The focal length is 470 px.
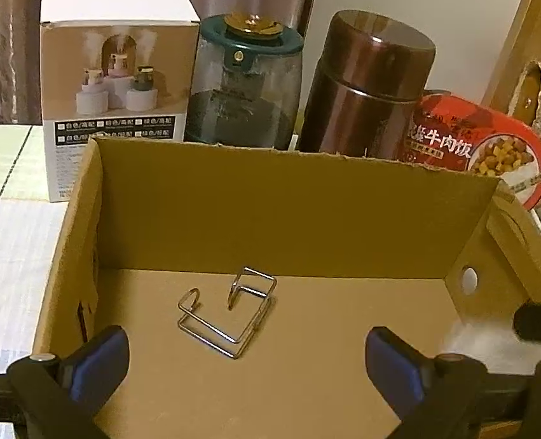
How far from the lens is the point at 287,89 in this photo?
1.468 ft

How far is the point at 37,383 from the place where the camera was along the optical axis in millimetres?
83

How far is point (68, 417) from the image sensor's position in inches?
2.83

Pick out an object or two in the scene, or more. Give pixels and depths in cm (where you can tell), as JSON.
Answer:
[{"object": "white product carton", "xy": [119, 89], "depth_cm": 37.6}, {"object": "brown canister", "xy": [367, 82], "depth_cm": 43.5}, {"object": "open cardboard box", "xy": [294, 190], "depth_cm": 35.4}, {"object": "green lid", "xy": [213, 32], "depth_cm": 41.4}, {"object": "red food tin", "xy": [478, 152], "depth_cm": 52.2}, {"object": "bent metal wire rack", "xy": [227, 314]}]

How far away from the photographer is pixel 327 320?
391 mm

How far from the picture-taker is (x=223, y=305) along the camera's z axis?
0.380m

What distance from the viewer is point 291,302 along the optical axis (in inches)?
15.63

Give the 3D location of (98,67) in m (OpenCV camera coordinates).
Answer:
(-0.139, -0.124, 0.355)

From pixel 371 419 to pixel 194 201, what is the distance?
0.211m

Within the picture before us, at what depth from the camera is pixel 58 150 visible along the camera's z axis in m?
0.394

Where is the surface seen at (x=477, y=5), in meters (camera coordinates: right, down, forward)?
(0.317, -0.323, 0.620)

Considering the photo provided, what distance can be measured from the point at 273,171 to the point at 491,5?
19.40 inches

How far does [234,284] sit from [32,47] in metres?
1.109

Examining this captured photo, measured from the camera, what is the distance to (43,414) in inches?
2.82

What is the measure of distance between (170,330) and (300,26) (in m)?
1.167

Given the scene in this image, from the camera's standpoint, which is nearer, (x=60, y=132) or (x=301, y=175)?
(x=301, y=175)

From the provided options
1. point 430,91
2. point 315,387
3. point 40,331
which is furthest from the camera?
point 430,91

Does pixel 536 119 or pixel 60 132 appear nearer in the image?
pixel 60 132
